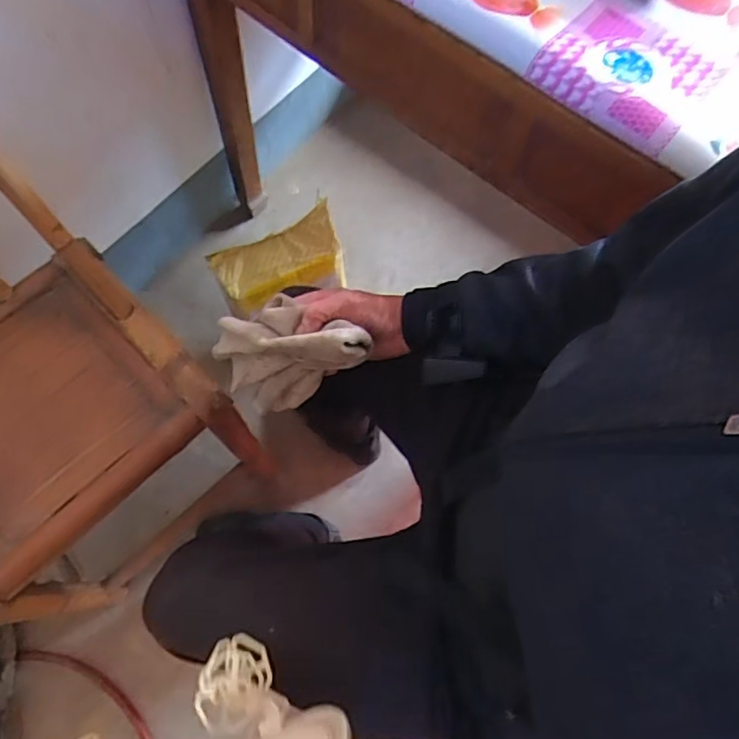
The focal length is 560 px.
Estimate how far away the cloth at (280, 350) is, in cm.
61.9
